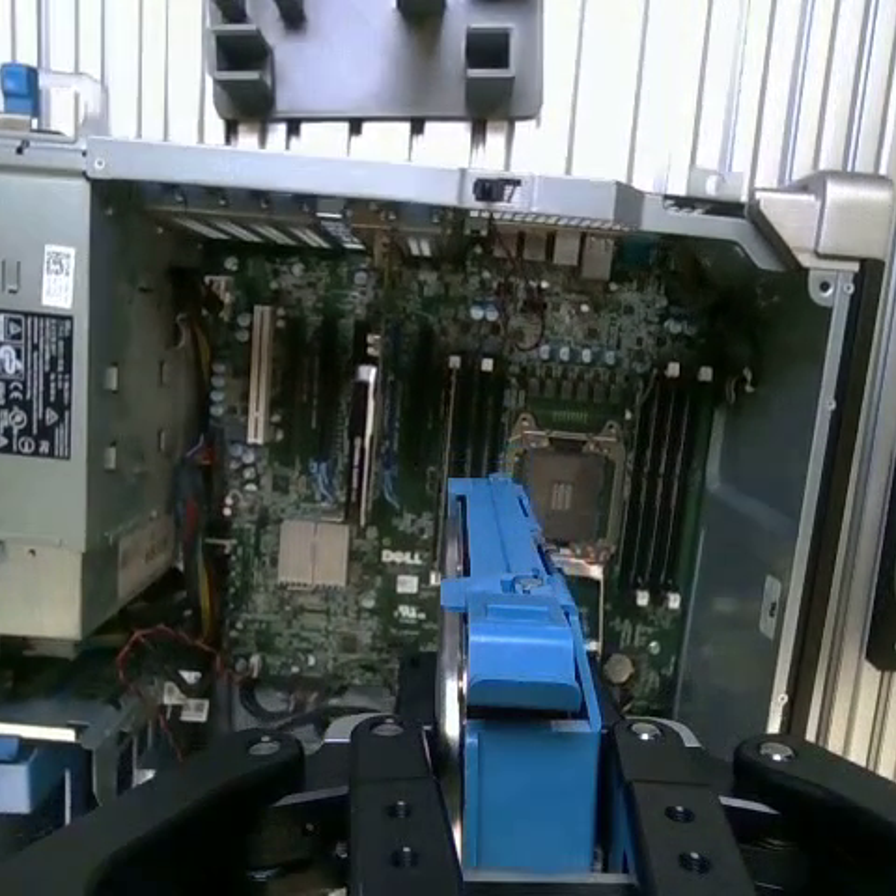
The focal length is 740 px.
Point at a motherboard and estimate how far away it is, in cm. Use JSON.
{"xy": [379, 374], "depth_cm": 40.8}
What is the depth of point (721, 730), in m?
0.424
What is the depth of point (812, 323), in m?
0.353
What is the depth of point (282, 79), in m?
0.462
